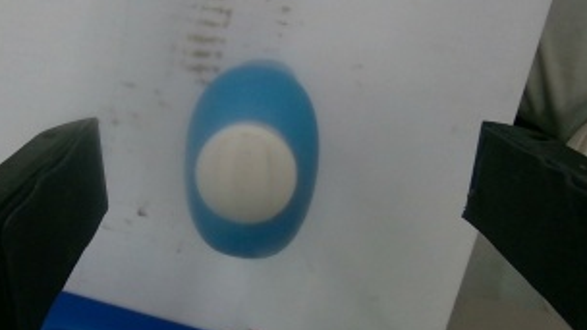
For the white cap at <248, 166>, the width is 3 cm.
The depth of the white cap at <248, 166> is 13 cm.
